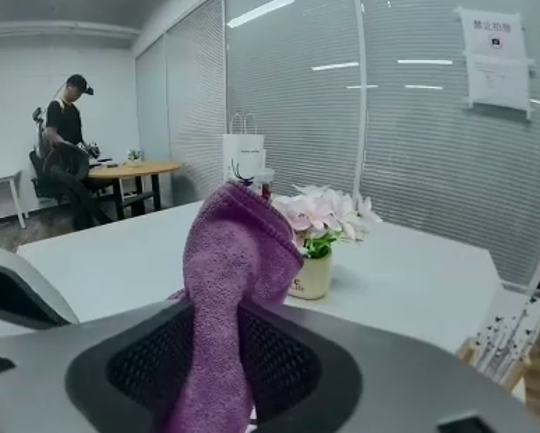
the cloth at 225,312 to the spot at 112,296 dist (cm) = 33.0
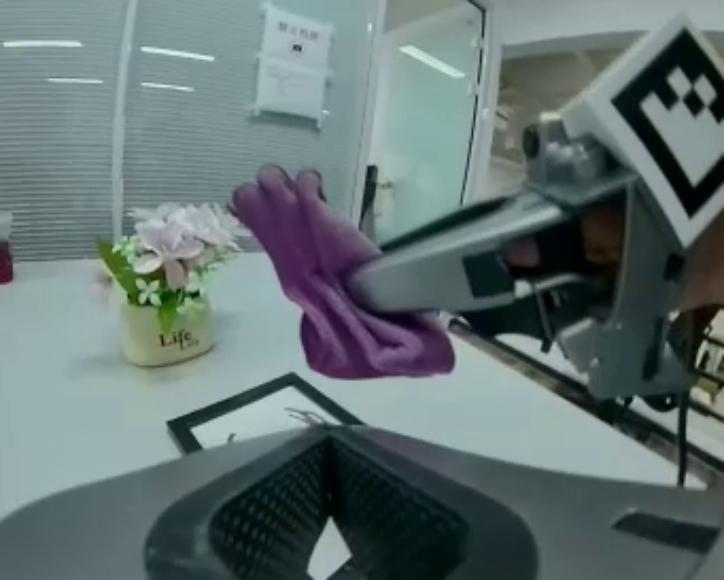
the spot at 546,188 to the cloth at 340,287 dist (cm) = 10.7
